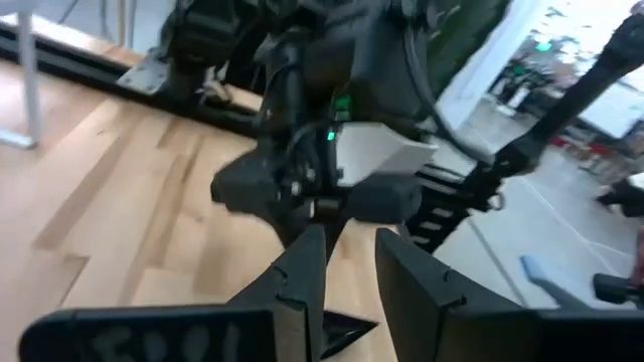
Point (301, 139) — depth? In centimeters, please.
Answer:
It's about 24.3 cm away.
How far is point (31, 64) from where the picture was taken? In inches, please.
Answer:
11.7 in from the camera.
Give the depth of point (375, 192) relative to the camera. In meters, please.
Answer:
I'd say 0.228 m.
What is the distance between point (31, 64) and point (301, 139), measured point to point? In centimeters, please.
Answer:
26.8 cm
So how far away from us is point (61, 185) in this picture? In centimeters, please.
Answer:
Looks like 31.8 cm.
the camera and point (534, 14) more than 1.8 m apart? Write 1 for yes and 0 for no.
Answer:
1
